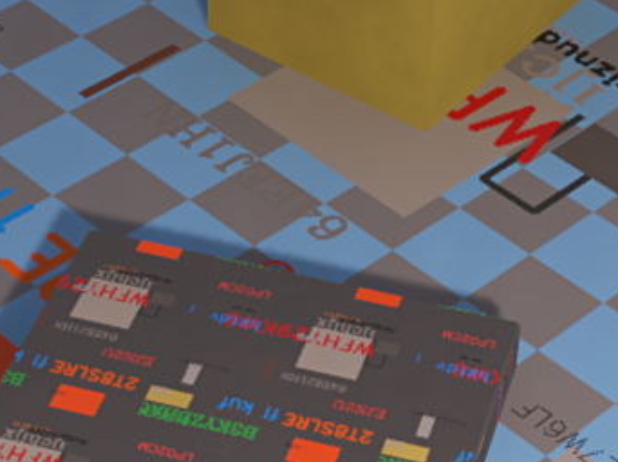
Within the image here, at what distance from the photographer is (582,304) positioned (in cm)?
68.4

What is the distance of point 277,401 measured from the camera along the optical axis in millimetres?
624

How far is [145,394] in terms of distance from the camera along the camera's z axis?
0.626m

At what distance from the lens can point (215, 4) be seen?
0.779 metres

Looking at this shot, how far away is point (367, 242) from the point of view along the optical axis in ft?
2.309

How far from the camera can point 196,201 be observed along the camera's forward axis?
2.354ft

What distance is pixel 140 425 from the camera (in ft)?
2.023
